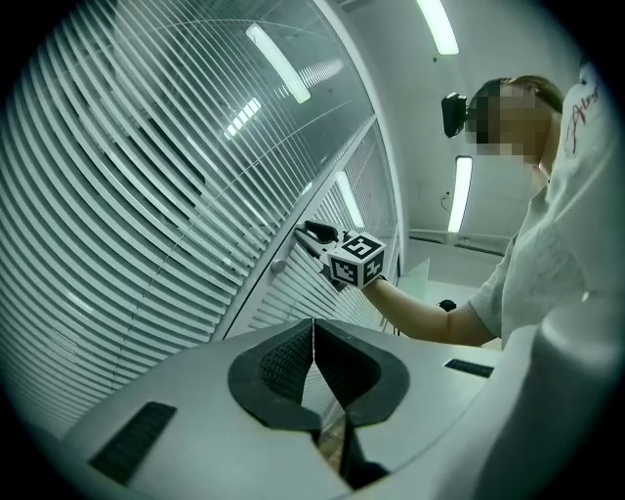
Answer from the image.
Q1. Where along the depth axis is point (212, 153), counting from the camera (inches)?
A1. about 9 in

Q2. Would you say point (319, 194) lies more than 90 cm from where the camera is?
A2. no

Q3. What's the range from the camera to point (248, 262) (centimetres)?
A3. about 31 cm

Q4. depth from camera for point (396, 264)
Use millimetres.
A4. about 2188 mm

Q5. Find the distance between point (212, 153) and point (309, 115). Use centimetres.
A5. about 35 cm

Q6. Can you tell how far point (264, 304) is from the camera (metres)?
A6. about 0.35 m

